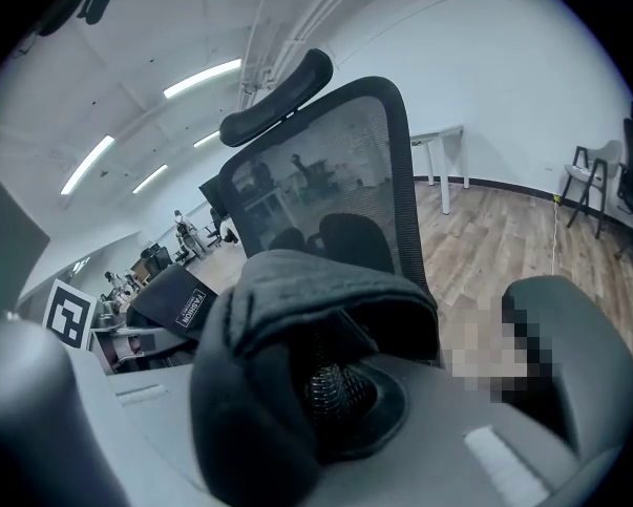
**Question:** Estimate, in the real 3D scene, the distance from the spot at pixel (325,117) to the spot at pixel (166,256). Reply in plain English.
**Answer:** approx 3.86 m

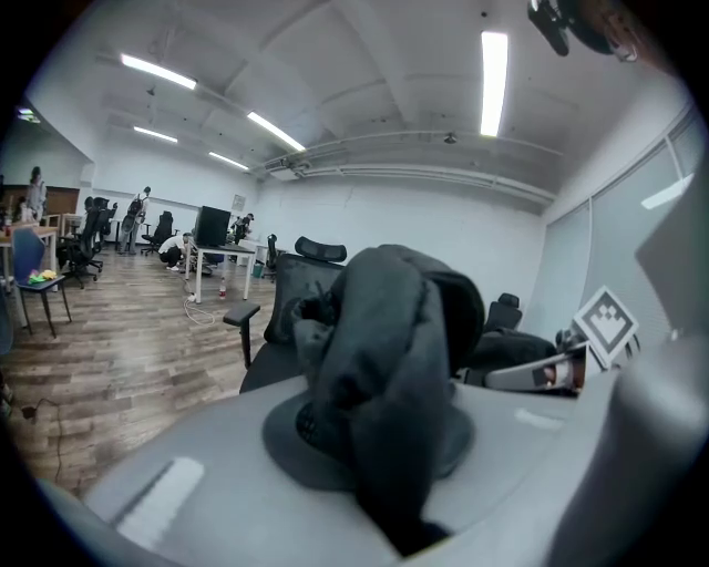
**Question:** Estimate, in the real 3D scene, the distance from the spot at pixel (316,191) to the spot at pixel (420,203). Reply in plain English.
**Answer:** approx 2.79 m

